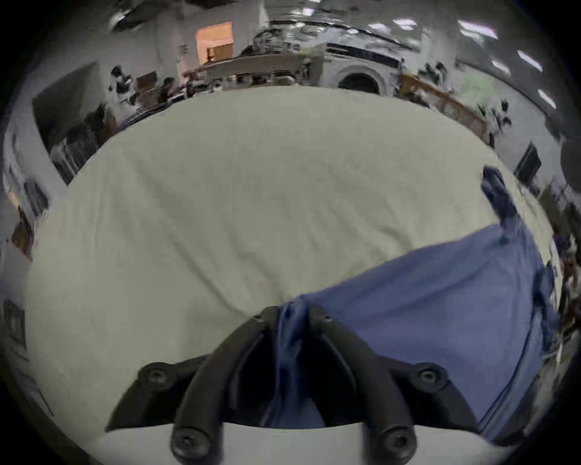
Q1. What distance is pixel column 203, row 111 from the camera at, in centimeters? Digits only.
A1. 34.9

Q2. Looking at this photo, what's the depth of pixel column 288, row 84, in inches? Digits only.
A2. 48.6

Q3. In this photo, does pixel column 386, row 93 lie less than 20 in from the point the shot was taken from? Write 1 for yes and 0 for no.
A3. 0

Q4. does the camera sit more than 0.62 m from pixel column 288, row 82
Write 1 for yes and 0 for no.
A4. 1

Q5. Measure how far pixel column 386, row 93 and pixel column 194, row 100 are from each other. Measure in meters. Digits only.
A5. 1.332

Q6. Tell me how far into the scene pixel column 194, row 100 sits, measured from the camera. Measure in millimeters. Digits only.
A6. 479

